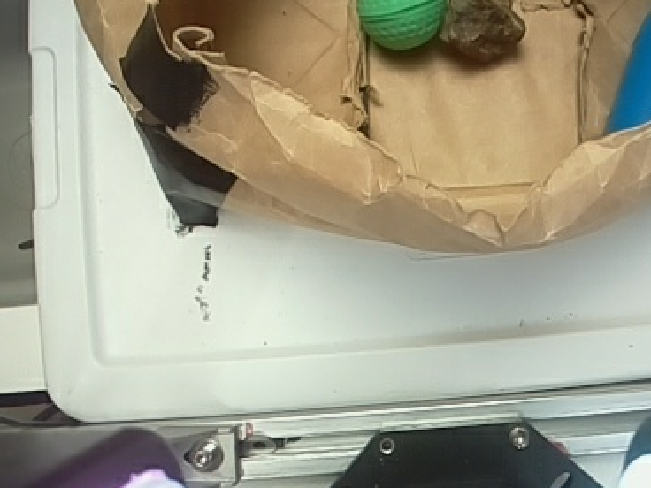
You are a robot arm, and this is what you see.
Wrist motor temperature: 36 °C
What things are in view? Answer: Paper bag, green ball, brown rock-like lump, blue object, black tape, white plastic surface, metal rail, black bracket
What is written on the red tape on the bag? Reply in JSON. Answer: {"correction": "The tape on the bag is black, not red, and no writing can be seen on it."}
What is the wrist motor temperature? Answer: The wrist motor temperature is 36 °C.
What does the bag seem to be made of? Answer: It seems to be made of brown paper.
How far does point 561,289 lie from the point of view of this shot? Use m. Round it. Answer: 0.27 meters
